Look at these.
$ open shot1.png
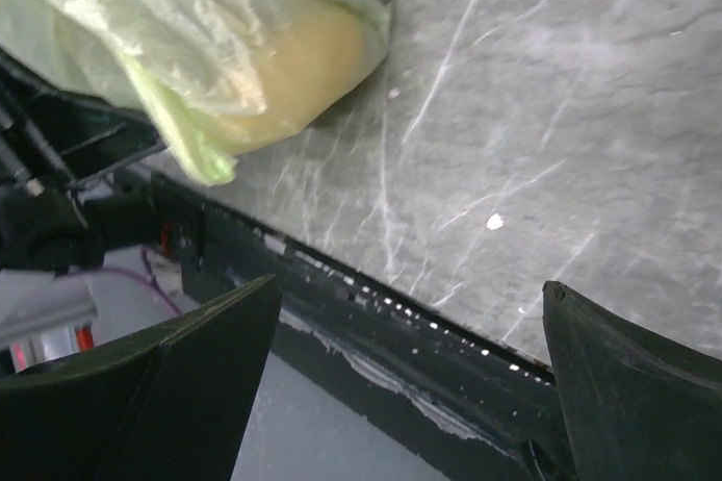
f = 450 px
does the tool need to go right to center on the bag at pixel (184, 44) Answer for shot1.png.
nope

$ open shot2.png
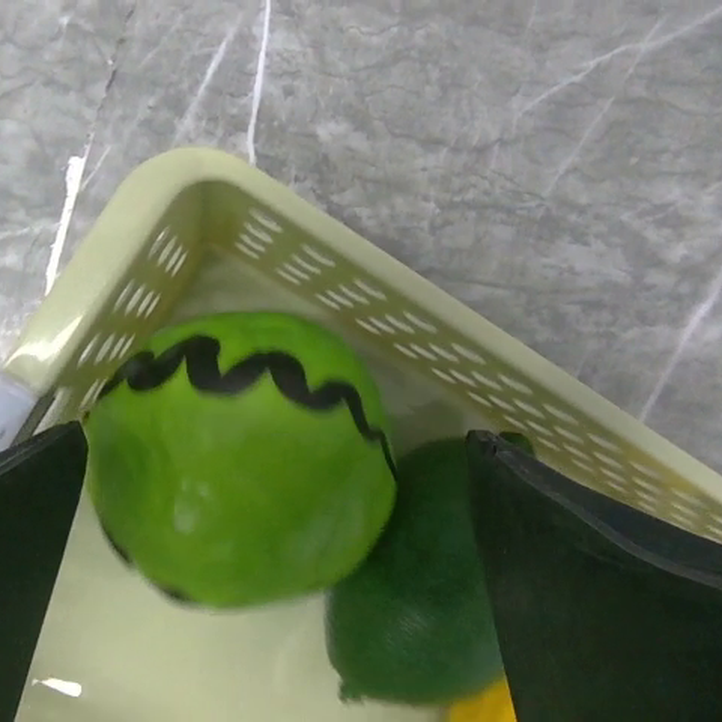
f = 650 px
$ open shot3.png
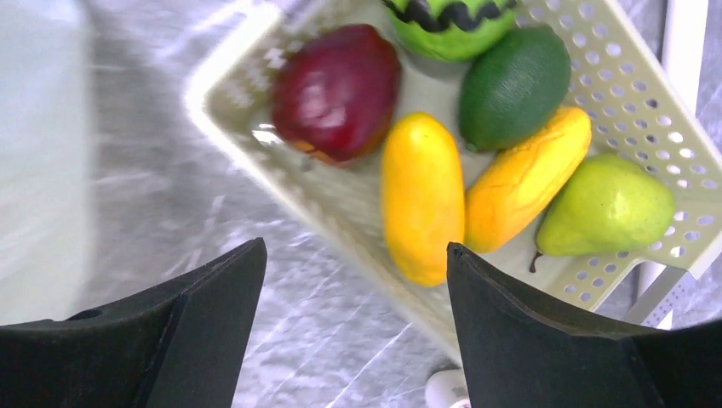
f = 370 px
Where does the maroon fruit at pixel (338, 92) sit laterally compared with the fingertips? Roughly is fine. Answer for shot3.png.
10 mm to the left

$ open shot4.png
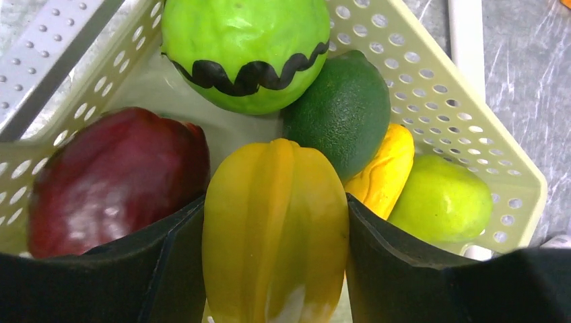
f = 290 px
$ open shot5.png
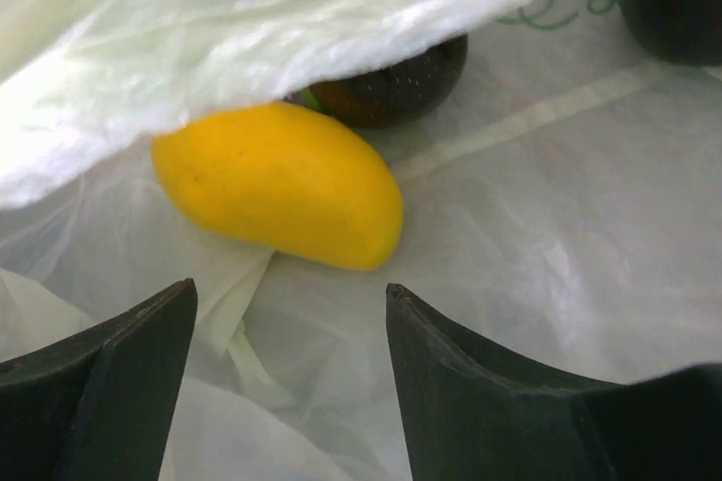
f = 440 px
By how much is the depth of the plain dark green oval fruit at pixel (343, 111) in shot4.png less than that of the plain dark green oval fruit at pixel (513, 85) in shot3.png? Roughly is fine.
62 mm

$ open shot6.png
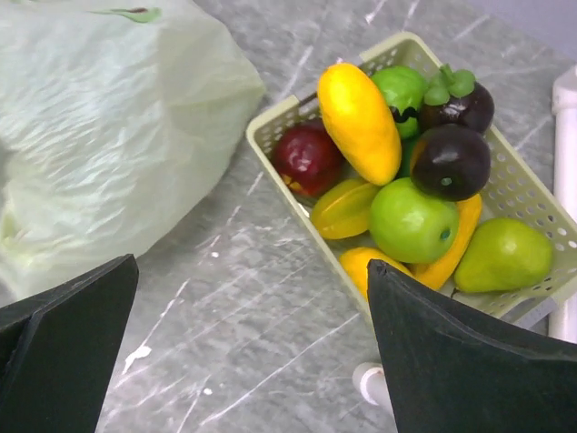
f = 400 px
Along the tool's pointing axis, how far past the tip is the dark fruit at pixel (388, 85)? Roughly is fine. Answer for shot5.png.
~80 mm

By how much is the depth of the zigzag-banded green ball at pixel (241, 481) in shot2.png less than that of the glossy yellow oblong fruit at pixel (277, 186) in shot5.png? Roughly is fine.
30 mm

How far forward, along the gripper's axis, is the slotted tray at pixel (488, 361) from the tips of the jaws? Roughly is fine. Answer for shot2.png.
~22 mm

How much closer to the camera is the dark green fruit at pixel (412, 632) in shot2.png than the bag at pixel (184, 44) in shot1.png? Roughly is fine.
69 mm

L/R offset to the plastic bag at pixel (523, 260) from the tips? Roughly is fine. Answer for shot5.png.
96 mm to the right

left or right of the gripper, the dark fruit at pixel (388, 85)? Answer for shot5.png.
right

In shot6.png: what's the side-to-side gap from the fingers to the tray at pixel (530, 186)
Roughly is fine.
260 mm to the right

